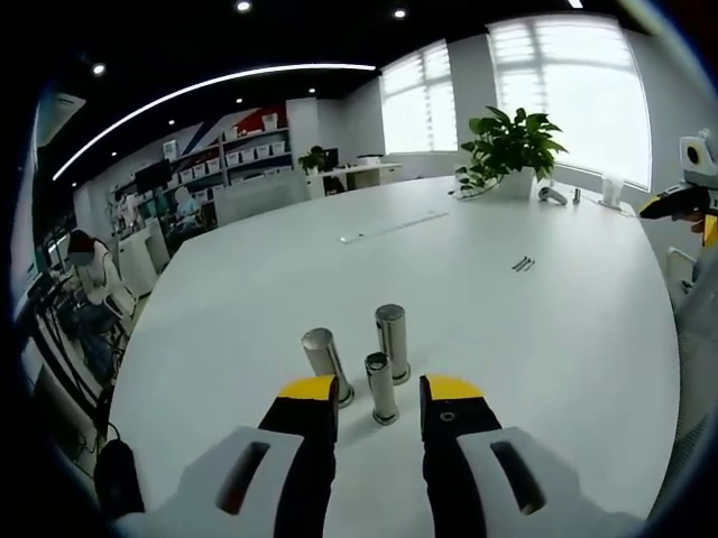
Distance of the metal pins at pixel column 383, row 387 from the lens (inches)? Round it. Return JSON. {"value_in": 5}
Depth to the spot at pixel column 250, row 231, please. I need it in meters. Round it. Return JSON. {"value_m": 0.64}
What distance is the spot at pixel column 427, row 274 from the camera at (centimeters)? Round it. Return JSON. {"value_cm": 32}
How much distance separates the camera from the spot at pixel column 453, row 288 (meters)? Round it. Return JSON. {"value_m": 0.28}
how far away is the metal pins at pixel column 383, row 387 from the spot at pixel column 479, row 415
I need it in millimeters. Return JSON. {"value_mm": 65}
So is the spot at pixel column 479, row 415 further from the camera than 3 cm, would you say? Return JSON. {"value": true}
